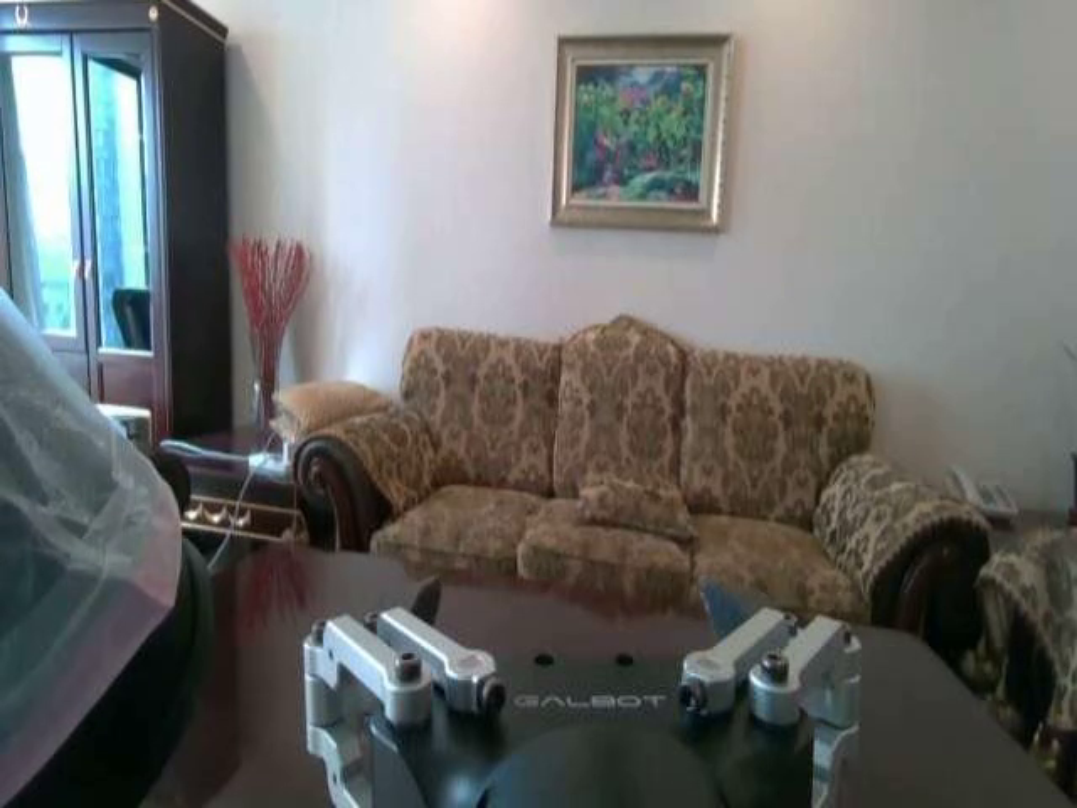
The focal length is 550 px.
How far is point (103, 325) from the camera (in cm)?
270.9
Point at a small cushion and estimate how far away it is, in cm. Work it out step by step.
Position in the image: (618, 504)
Endpoints: (579, 494), (688, 517)
Span in pixels = √((688 - 579)² + (517 - 494)²) = 111 px
Real span ≈ 38.9 cm
Distance = focal length × real span / span in pixels = 550 × 38.9 / 111 = 192.7 cm
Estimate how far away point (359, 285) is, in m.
2.89
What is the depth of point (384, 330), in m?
2.89
